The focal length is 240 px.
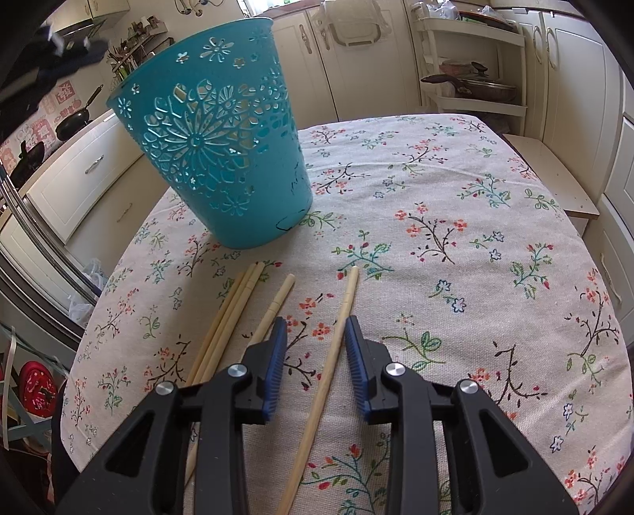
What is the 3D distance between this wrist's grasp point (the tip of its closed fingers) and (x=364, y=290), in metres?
0.037

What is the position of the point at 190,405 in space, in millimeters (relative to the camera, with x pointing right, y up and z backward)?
(-42, -46, -62)

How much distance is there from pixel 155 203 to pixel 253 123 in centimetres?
149.0

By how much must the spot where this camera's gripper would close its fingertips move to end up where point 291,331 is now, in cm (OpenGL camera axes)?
(-1.6, -0.2, -0.9)

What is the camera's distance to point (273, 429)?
4.05 inches

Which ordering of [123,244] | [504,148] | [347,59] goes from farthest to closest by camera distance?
[123,244] > [347,59] > [504,148]

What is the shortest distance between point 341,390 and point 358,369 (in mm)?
34

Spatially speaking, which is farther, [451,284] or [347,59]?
[347,59]

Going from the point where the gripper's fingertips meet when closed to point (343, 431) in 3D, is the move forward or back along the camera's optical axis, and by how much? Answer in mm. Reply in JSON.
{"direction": "back", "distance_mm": 35}

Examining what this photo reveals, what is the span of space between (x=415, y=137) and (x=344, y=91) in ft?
2.647

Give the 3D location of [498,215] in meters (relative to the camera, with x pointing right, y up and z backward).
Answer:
(0.138, 0.038, -0.145)

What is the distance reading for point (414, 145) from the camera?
0.756 feet

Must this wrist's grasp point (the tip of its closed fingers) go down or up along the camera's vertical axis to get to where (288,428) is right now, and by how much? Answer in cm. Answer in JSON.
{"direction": "down", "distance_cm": 4.5}

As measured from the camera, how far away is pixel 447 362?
10.2 centimetres

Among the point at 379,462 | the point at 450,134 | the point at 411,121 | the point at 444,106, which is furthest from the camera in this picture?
the point at 444,106

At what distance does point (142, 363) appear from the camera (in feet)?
0.481

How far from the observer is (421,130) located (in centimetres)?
25.0

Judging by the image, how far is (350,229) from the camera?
0.584 ft

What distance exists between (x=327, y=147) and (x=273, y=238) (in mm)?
155

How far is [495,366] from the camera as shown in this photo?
9.0cm

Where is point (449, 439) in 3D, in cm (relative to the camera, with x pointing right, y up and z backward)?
(4.4, -5.8, -5.6)

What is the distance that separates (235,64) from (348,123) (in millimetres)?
252

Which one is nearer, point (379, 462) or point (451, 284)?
point (379, 462)

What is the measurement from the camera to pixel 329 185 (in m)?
0.221

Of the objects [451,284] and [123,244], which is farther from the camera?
[123,244]

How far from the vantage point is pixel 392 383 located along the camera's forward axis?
7.3 cm

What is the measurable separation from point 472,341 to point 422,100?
41.01 inches
